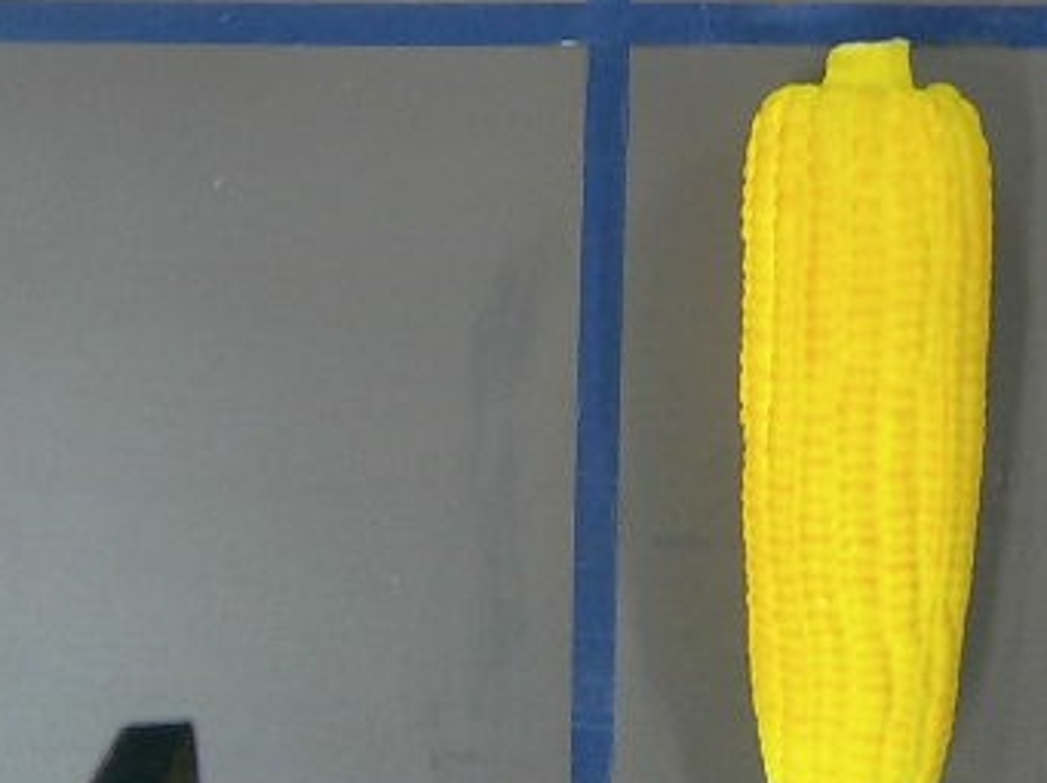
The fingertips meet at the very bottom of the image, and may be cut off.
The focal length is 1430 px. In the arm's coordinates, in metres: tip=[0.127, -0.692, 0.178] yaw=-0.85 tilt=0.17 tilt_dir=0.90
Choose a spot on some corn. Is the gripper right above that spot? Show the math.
Corn: pixel (864, 167)
Going straight down, the gripper lands at: (602, 536)
Error right in the picture ≈ 0.052 m
Error up in the picture ≈ 0.078 m
Picture right, in the arm's axes = (cos(yaw), sin(yaw)) = (cos(-0.85), sin(-0.85)) = (0.660, -0.751)
Picture up, in the arm's axes = (-sin(yaw), cos(yaw)) = (0.751, 0.660)
Move = error right × picture right + error up × picture up = 0.052 × (0.660, -0.751) + 0.078 × (0.751, 0.660) = (0.093, 0.012) m
Target = tip + move = (0.127, -0.692) + (0.093, 0.012) = (0.220, -0.680) m
Length of the move = √(0.093² + 0.012²) = 0.094 m
Lined up (within 0.02 m)? 0.094 ≥ 0.02, so no
